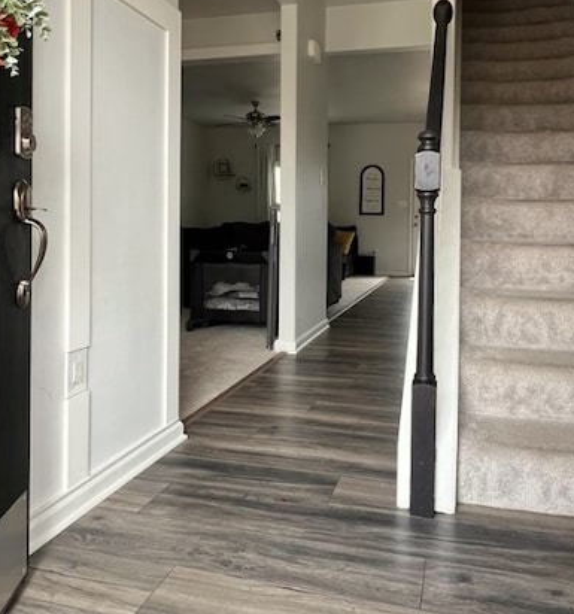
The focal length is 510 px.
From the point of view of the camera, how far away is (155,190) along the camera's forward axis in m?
1.99

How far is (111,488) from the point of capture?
1794mm

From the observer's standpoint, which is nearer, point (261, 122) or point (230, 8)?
point (230, 8)

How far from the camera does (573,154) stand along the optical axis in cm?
258

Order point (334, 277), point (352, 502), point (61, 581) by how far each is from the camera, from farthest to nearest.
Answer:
point (334, 277) → point (352, 502) → point (61, 581)

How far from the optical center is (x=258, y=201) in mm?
9609

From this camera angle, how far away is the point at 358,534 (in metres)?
1.49

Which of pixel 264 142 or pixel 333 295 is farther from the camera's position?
pixel 264 142

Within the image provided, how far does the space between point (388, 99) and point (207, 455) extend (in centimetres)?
671

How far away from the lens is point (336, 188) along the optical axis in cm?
954

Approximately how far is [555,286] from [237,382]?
1.78 meters

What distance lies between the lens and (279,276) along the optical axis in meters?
3.86

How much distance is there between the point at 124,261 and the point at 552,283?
1.74 meters

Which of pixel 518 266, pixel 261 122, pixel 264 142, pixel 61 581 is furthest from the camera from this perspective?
pixel 264 142

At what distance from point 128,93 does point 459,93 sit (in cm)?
200

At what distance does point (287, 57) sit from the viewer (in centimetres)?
366

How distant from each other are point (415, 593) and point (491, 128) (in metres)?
2.58

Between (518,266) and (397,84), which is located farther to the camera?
(397,84)

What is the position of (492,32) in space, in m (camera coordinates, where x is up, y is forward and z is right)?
(2.01, 3.47, 1.50)

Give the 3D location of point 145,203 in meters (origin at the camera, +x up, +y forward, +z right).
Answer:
(0.39, 1.93, -0.51)

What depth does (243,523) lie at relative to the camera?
5.15 feet

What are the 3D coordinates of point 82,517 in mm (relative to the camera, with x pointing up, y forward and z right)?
(-621, 1643, -595)

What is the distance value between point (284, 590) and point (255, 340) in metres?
2.98
